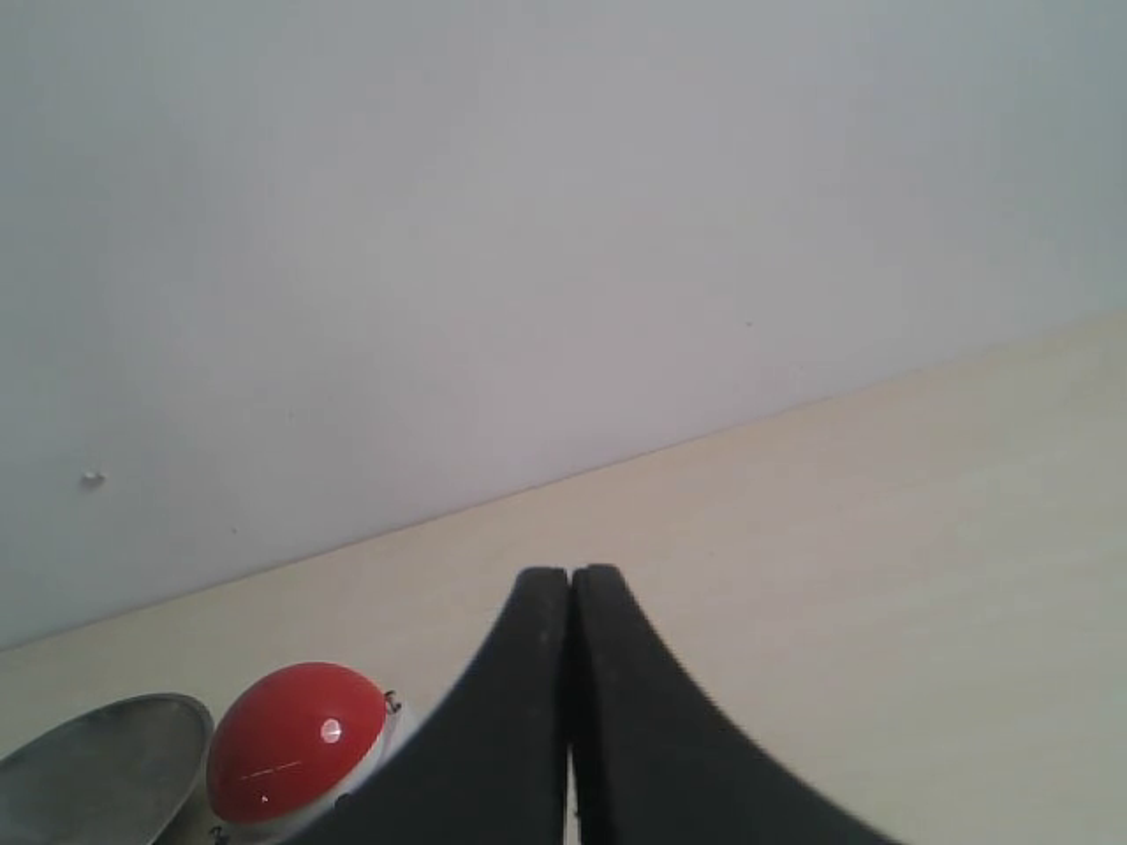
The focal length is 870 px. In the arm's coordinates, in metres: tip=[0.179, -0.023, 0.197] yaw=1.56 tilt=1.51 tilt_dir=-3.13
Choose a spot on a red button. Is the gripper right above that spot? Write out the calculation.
Red button: at (291, 742)
Going straight down, the gripper lands: below the image
Gap right in the image ≈ -0.193 m
Gap up in the image ≈ 0.210 m
Image right, in the arm's axes = (cos(yaw), sin(yaw)) = (cos(1.56), sin(1.56)) = (0.011, 1.000)
Image up, in the arm's axes = (-sin(yaw), cos(yaw)) = (-1.000, 0.011)
Move = gap right × image right + gap up × image up = -0.193 × (0.011, 1.000) + 0.210 × (-1.000, 0.011) = (-0.212, -0.191) m
Target = tip + move = (0.179, -0.023) + (-0.212, -0.191) = (-0.033, -0.214) m
Length of the move = √((-0.212)² + (-0.191)²) = 0.285 m
Lined up (within 0.02 m)? 0.285 ≥ 0.02, so no
